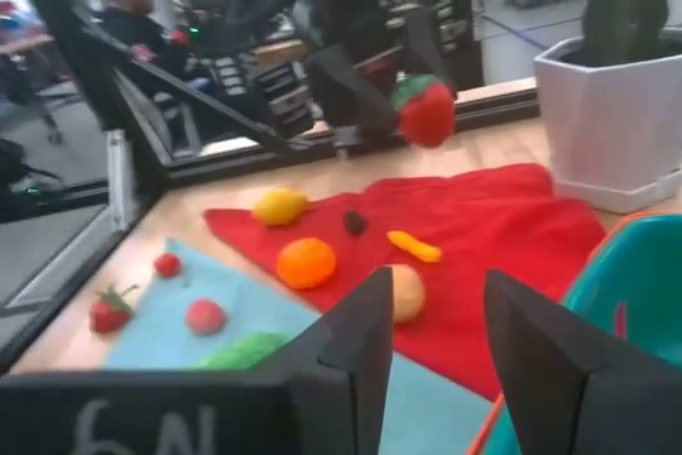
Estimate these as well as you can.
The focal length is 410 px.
Suppose the image is mirrored across its vertical midline. Is the red berry @ (206,317) then left or right of centre?
Right.
If this photo were rotated a quarter turn clockwise, which part would the red-and-green strawberry @ (110,310) end up in, top or bottom?
Top.
Shifting the gripper to the camera's right: is that moving closer to the red-and-green strawberry @ (110,310)?
No.
